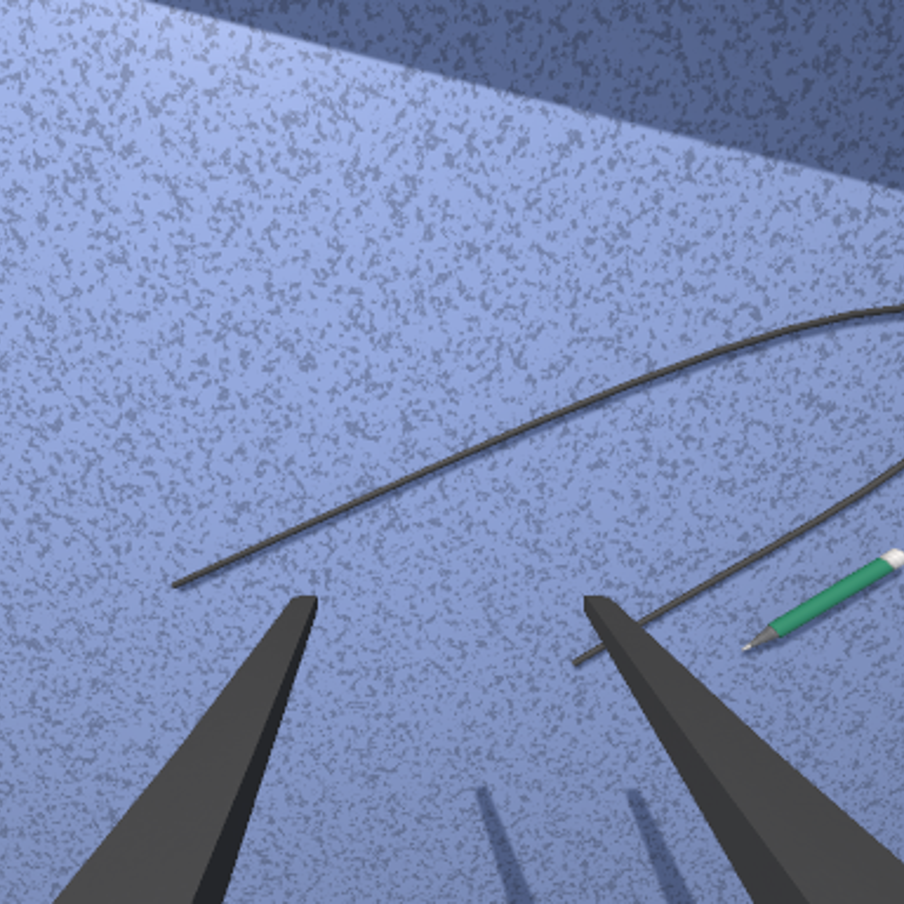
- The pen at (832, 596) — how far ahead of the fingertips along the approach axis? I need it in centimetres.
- ~11.8 cm
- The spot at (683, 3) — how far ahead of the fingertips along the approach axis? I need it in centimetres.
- ~11.9 cm
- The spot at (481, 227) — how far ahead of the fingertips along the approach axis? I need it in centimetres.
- ~11.8 cm
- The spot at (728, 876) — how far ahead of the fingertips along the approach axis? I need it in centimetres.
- ~12.7 cm
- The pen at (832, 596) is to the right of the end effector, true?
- yes
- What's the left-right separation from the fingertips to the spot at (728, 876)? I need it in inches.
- 7.6 in to the right
